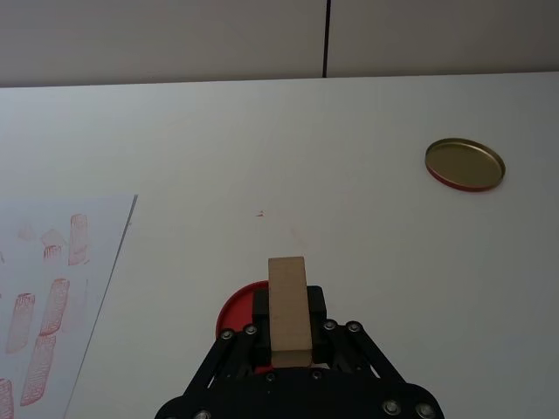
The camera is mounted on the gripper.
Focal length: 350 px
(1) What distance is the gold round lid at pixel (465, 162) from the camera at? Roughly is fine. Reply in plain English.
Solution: Relative to the camera, the gold round lid at pixel (465, 162) sits at a depth of 30 centimeters.
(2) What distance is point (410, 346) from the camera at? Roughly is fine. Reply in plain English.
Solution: Relative to the camera, point (410, 346) sits at a depth of 21 centimeters.
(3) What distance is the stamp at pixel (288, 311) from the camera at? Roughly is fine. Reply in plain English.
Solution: Relative to the camera, the stamp at pixel (288, 311) sits at a depth of 16 centimeters.
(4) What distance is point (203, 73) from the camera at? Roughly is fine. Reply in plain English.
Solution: Relative to the camera, point (203, 73) sits at a depth of 41 centimeters.
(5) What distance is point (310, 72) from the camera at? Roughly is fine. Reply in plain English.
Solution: Relative to the camera, point (310, 72) sits at a depth of 41 centimeters.
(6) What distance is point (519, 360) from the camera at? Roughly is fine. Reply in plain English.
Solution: Relative to the camera, point (519, 360) sits at a depth of 20 centimeters.
